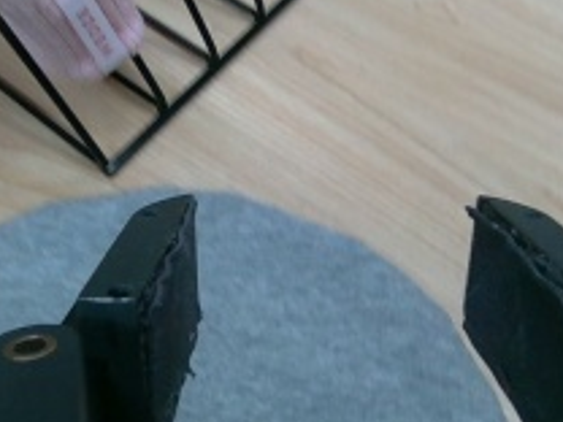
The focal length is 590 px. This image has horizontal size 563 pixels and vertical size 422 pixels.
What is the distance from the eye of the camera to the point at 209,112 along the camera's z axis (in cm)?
23.7

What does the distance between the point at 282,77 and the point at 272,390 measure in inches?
4.99

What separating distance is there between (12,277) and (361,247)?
11.9 cm

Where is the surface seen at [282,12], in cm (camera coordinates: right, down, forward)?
(0.1, -8.8, 25.9)

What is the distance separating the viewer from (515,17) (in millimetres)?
264

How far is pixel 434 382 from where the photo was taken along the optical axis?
186 mm

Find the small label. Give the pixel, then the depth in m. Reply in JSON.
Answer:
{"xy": [90, 28], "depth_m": 0.197}

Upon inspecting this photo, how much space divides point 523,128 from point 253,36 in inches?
4.70

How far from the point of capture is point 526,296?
7.9 cm

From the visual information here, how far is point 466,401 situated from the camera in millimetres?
183

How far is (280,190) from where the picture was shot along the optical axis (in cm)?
22.4

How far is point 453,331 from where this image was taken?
0.643 feet

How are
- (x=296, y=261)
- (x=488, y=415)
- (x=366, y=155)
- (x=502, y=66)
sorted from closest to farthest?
1. (x=488, y=415)
2. (x=296, y=261)
3. (x=366, y=155)
4. (x=502, y=66)

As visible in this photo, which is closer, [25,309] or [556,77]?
[25,309]

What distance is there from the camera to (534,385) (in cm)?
7.8

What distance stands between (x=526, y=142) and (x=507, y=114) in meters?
0.014

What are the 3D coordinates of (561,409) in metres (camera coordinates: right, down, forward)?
(0.035, 0.025, 0.072)

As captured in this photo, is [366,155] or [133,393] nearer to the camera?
[133,393]
